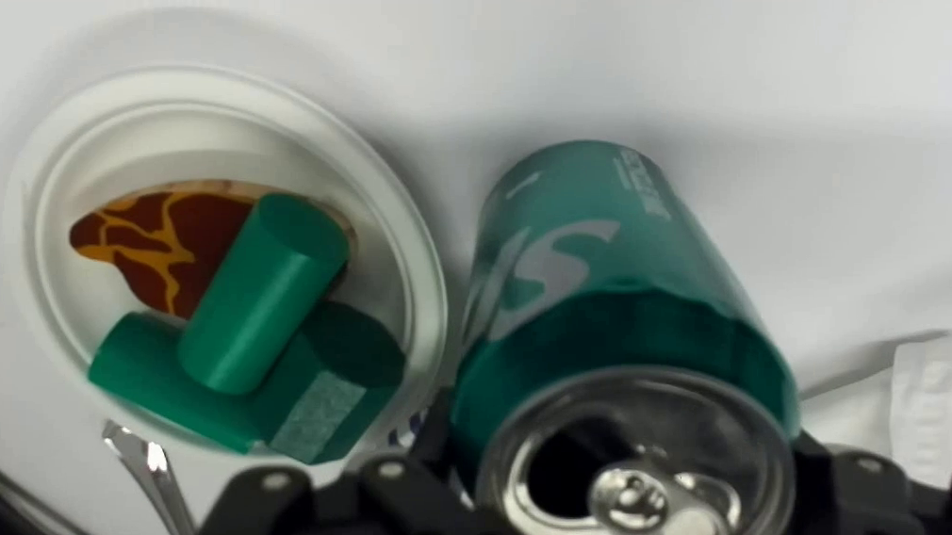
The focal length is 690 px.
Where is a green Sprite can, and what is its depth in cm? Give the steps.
Pixel: (625, 403)
Edges: (464, 346), (789, 371)
Apparent size = √((789 − 464)² + (371 − 346)²) = 326 px
True size ≈ 6.0 cm
Distance = focal length × true size ÷ apparent size = 690 × 6.0 ÷ 326 = 12.7 cm
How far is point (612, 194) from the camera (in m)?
0.164
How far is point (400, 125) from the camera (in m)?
0.213
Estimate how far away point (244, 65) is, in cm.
20.8
